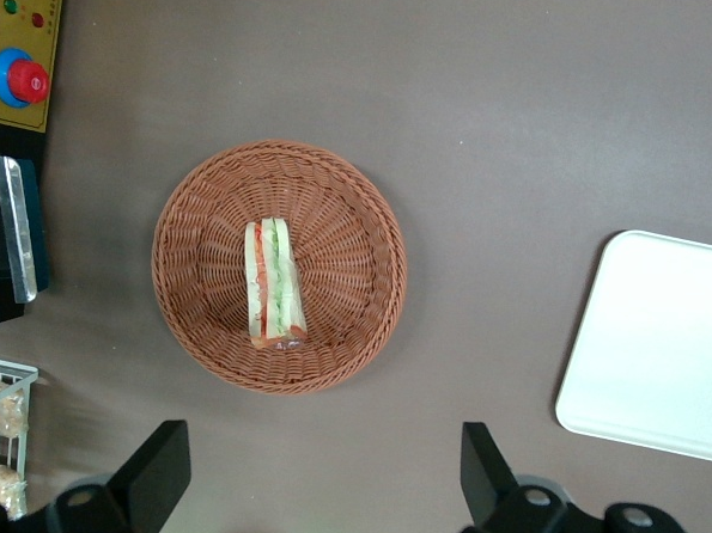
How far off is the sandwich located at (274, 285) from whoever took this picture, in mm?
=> 496 millimetres
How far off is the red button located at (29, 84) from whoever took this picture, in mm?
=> 512 millimetres
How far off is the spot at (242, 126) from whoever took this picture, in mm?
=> 556 millimetres
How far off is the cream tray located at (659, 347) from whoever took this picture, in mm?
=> 558 millimetres
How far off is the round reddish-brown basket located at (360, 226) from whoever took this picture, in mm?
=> 551 millimetres
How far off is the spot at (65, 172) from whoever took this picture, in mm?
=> 581 millimetres
